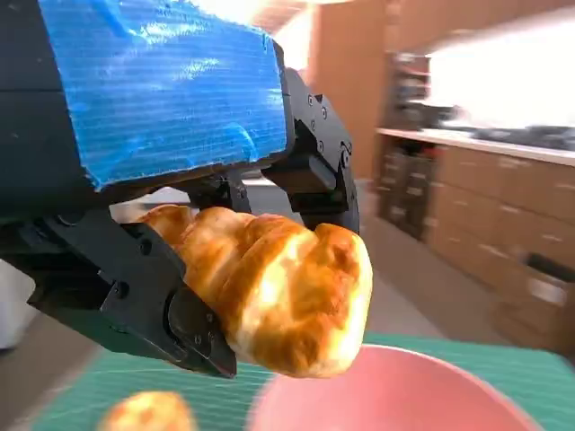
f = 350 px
As for point (42, 347) and point (334, 31), the farther away is point (334, 31).
Point (464, 241) is at a depth of 2.3 m.
From the viewpoint, point (306, 43) is farther than point (470, 220) by approximately 1.5 m.
